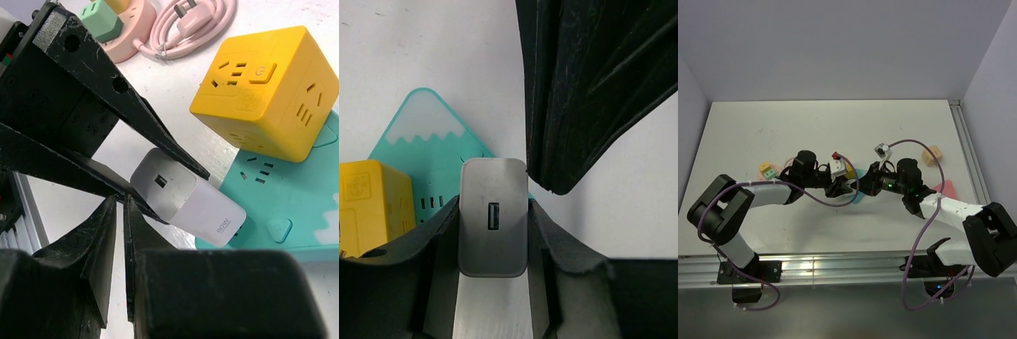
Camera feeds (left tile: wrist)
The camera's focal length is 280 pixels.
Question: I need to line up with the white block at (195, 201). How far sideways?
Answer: That's 0.041 m to the right.

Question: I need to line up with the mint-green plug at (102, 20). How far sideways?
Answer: That's 0.031 m to the left.

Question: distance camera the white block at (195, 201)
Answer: I'd estimate 0.150 m.

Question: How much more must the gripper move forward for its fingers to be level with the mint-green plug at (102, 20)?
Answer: 0.288 m.

